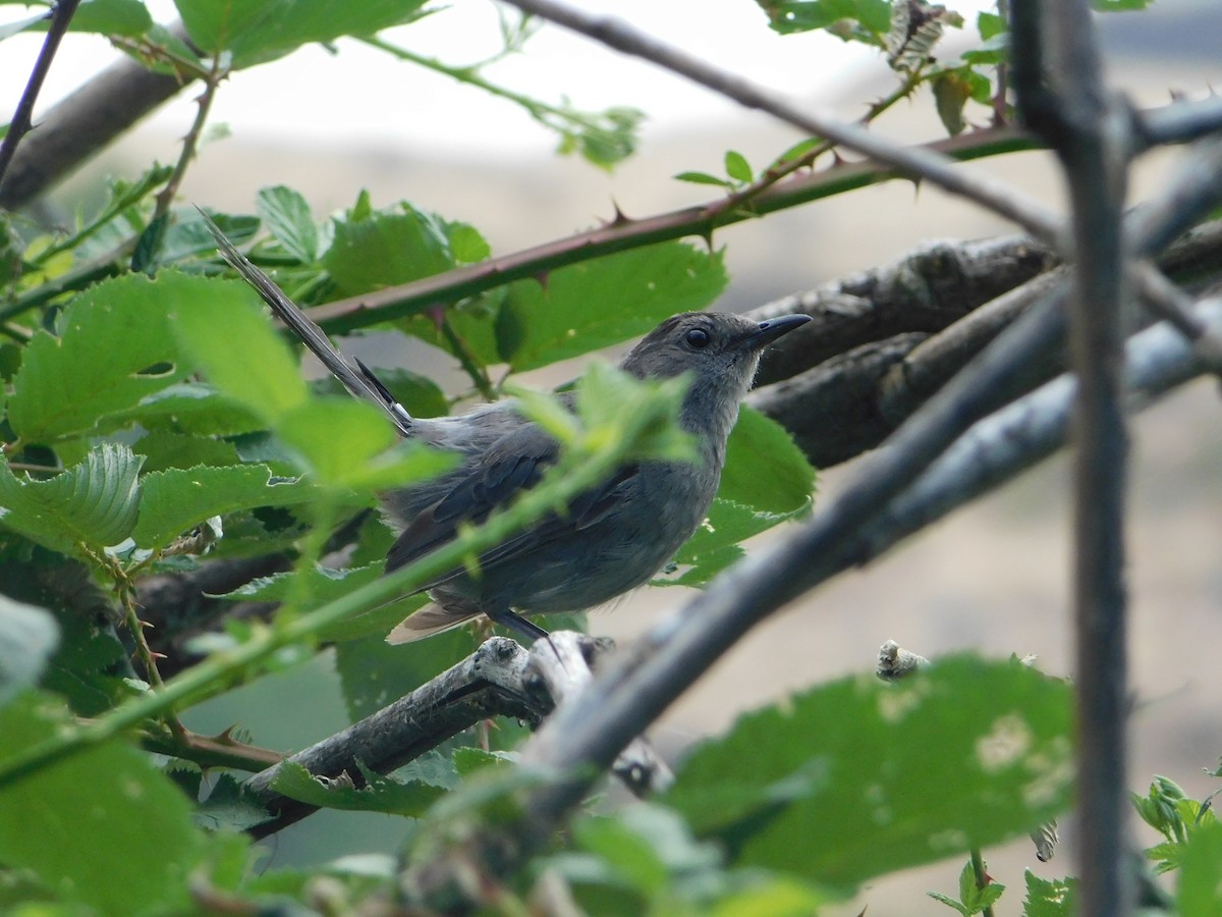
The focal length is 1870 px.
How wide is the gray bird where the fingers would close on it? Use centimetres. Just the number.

6.5

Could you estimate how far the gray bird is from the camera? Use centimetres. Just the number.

56.3

